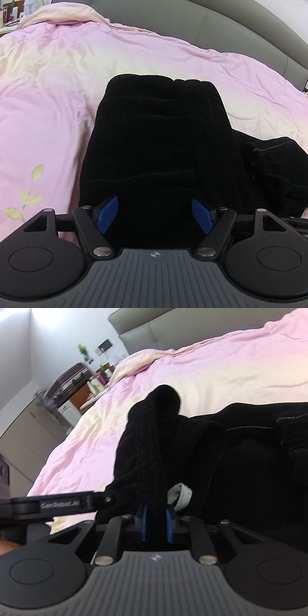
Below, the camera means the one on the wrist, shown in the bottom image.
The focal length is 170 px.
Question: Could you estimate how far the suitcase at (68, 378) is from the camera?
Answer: approximately 1540 millimetres

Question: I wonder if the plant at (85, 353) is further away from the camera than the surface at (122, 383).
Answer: yes

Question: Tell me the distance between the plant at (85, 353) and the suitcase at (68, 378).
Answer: approximately 332 millimetres

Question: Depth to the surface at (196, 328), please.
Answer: approximately 737 millimetres

